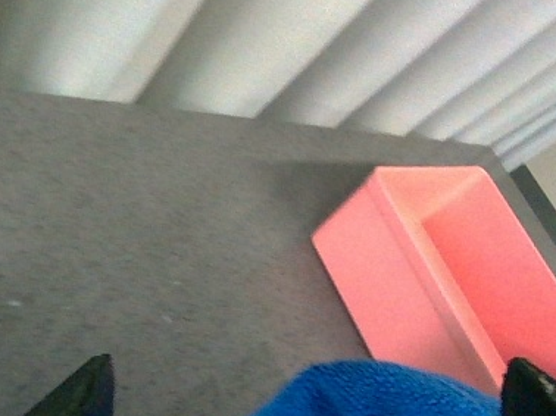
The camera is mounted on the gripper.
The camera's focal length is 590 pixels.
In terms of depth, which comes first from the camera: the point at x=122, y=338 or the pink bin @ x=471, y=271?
The point at x=122, y=338

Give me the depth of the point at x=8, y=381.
12.5 in

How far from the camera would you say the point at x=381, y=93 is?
30.1 in

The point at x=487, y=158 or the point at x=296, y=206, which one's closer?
The point at x=296, y=206

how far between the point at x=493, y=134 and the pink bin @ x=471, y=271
15.2 in

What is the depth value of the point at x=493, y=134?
40.0 in

